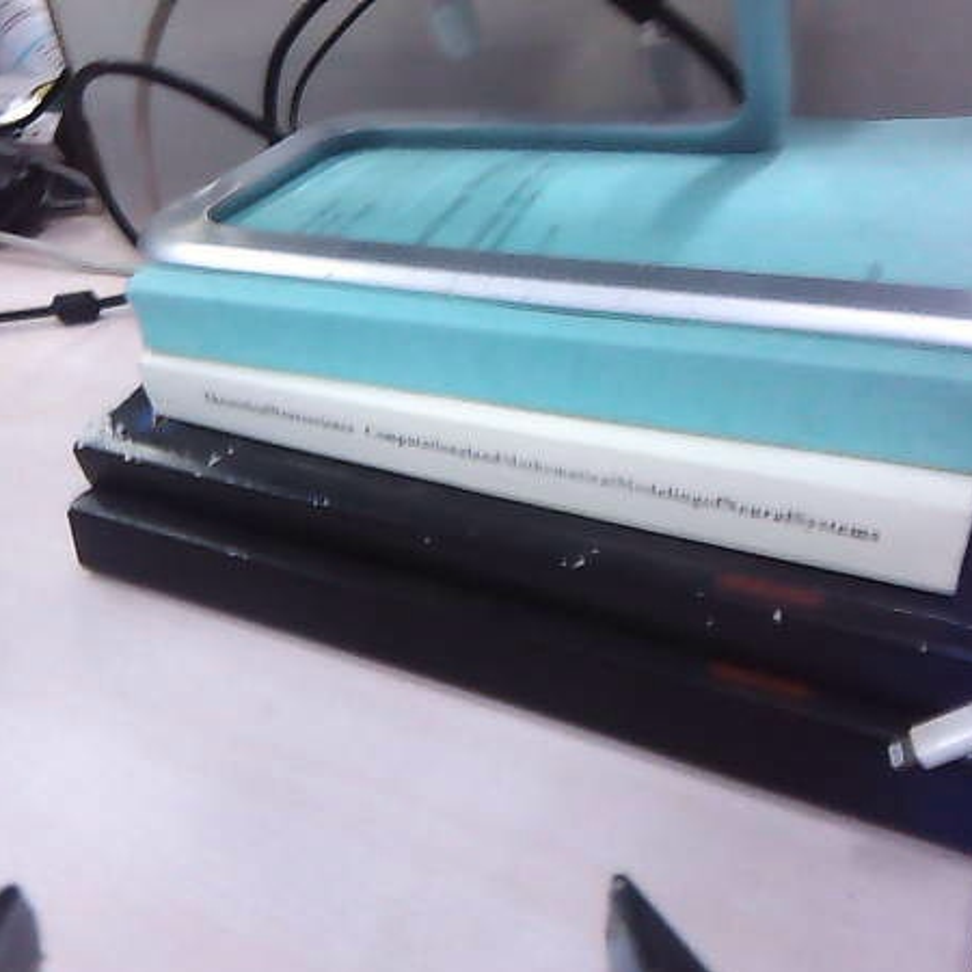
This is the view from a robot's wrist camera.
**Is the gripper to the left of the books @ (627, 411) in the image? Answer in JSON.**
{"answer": true}

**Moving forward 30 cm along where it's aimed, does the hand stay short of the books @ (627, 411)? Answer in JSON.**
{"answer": false}

